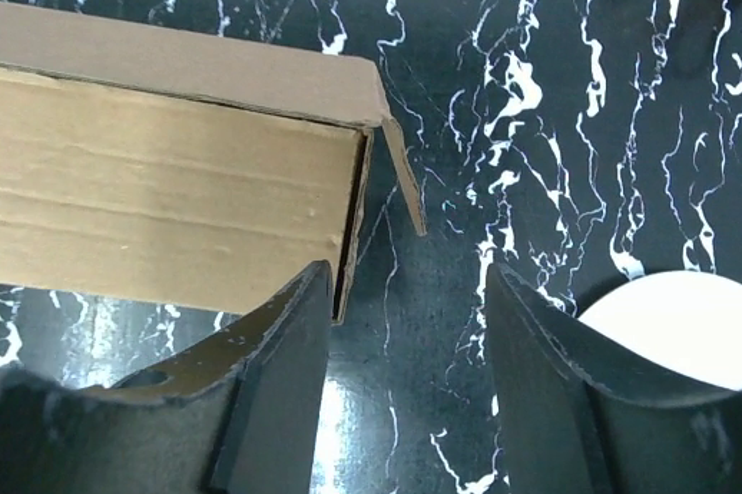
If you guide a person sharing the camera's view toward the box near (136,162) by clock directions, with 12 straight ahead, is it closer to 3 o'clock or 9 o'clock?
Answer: 9 o'clock
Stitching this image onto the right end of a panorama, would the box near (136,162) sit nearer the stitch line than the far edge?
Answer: yes
